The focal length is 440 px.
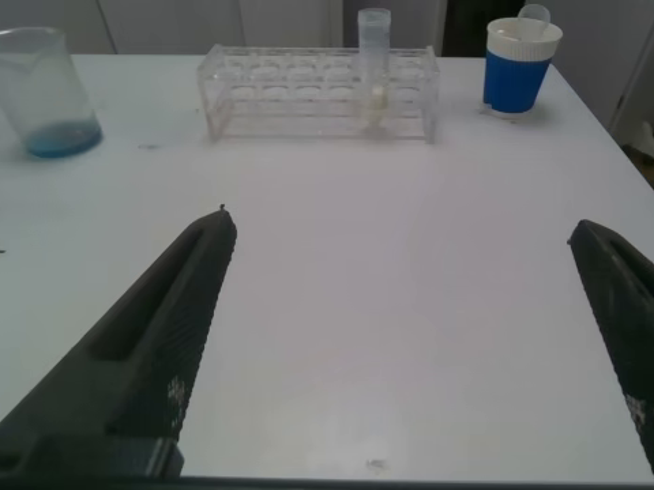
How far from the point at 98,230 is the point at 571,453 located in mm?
380

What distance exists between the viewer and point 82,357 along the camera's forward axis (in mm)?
79

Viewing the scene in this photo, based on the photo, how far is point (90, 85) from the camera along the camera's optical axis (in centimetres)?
60.6

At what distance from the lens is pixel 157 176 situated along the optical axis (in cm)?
44.0

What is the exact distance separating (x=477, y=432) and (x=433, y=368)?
1.78 inches

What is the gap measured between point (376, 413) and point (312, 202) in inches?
8.01

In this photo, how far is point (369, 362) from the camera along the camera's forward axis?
0.276m

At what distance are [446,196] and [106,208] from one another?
11.85 inches

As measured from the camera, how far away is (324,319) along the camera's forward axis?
11.96 inches

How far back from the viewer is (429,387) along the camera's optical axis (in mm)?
261

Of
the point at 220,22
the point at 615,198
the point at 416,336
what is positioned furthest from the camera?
the point at 220,22

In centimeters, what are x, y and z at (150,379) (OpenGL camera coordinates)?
(-3.1, -2.4, -8.0)

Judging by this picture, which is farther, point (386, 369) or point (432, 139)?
point (432, 139)

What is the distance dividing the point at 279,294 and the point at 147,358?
24.2 centimetres

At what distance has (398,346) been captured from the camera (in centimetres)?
28.3

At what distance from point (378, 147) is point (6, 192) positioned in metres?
0.354

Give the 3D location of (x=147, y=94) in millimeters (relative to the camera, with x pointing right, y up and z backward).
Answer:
(-223, 188, -575)

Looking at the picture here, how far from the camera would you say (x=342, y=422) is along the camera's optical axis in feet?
0.820

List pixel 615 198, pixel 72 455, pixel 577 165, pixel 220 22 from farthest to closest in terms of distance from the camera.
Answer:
pixel 220 22 → pixel 577 165 → pixel 615 198 → pixel 72 455

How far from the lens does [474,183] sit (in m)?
0.407

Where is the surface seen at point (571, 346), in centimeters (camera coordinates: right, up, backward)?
(15.9, -6.6, -27.3)

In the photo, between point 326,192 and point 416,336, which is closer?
point 416,336

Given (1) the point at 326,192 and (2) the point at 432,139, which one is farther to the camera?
(2) the point at 432,139
